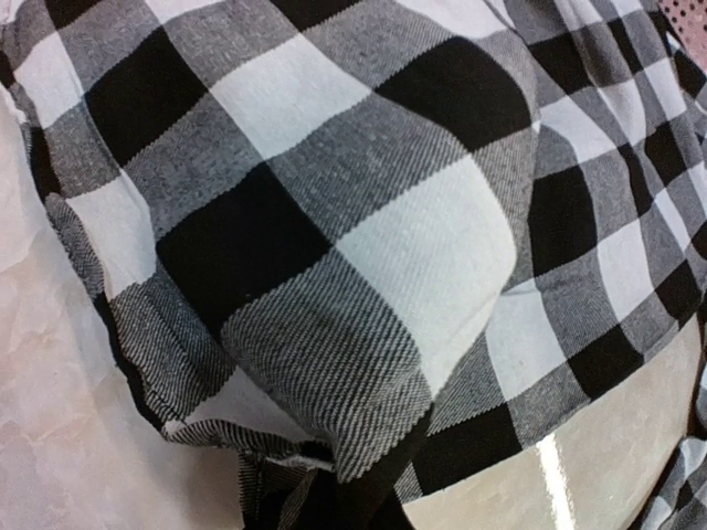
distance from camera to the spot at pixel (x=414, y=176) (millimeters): 84
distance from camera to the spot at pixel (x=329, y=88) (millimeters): 104
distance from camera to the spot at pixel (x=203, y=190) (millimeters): 103
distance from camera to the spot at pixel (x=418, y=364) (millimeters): 69
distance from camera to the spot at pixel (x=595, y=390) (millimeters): 130
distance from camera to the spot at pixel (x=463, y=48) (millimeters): 104
